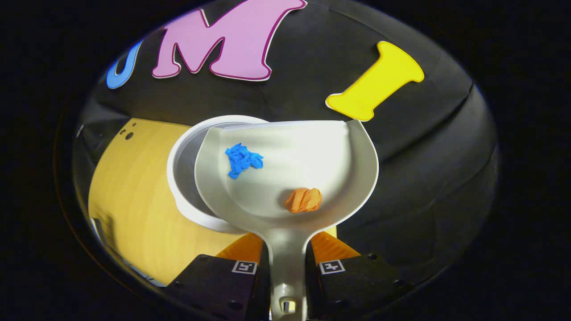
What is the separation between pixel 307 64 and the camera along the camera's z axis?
208 millimetres

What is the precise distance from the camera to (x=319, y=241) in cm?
9.7

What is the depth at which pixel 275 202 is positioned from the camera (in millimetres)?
153

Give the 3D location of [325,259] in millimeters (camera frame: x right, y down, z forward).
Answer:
(26, 71, 72)

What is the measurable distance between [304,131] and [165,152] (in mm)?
502

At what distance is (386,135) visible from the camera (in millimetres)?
336

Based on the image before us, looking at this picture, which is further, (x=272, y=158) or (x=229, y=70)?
(x=229, y=70)

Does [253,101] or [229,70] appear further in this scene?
[253,101]

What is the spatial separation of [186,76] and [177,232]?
0.45 meters

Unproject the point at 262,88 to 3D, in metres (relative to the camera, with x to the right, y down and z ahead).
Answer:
(-0.051, -0.188, 0.270)

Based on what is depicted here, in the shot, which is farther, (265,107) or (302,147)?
(265,107)

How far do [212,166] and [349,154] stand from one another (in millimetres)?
168

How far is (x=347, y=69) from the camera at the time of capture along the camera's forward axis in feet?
0.66

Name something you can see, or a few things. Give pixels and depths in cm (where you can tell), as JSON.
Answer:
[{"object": "dustpan", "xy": [294, 178], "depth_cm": 16.1}, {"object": "garbage bin", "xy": [178, 178]}]

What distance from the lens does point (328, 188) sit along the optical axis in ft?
0.50

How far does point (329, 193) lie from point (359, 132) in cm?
9.1

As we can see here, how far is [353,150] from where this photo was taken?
160 millimetres

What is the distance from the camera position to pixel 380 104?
0.25 meters
